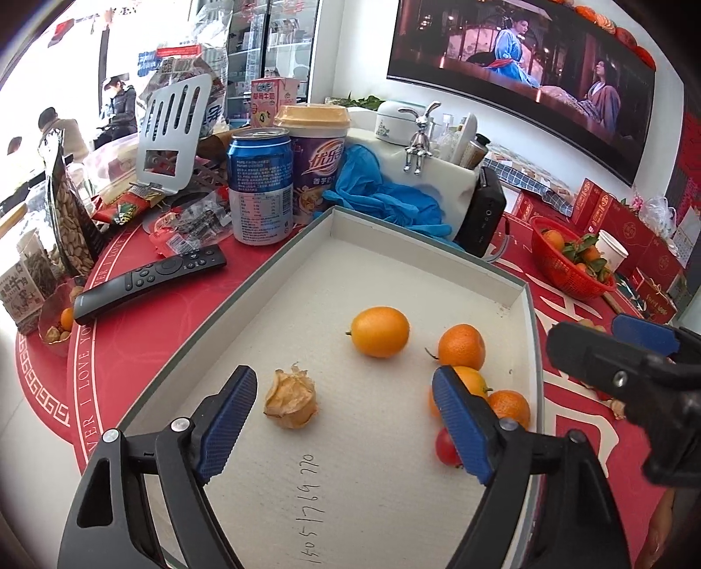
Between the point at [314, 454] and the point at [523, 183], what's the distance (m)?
1.606m
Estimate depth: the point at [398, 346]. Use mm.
161mm
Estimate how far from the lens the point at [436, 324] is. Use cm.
20.5cm
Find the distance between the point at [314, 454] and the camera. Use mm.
127mm
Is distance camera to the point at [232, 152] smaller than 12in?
yep
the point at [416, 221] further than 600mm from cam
nope
